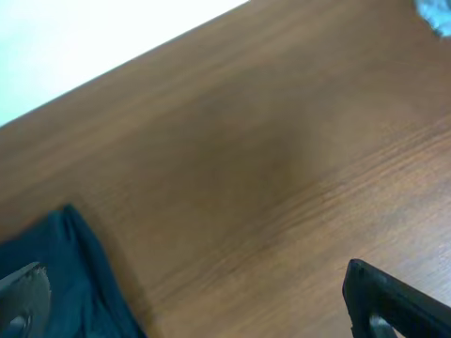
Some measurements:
Query: If the gripper were to line up with the cloth near (90,314), would it shift left or right?
Result: left
Query: Going 36 cm along the direction the fingers point: short of the cloth near (90,314) still? (Y/N)
Result: N
Query: How much up-down offset separates the cloth near (90,314) from the TCP's approach line in the tool frame? Measure in cm.
Result: down 24.2 cm
